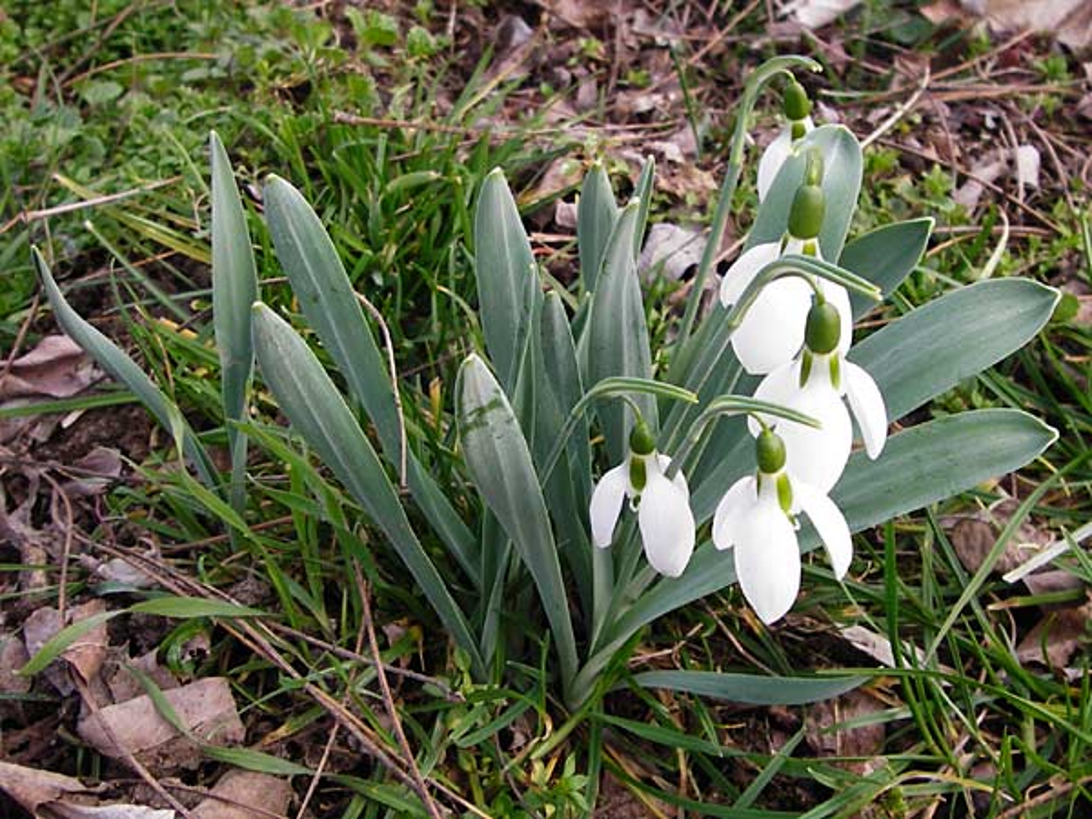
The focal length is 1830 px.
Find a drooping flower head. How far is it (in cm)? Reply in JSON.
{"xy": [783, 293], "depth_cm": 49.2}
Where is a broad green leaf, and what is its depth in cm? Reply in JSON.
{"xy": [872, 494], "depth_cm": 57.9}
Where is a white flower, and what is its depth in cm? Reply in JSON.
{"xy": [776, 537], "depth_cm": 48.2}
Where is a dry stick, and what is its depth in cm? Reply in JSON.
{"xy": [394, 384], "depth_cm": 59.0}
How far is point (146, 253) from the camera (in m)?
0.82
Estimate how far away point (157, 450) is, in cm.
74.1
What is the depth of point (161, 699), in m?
0.62
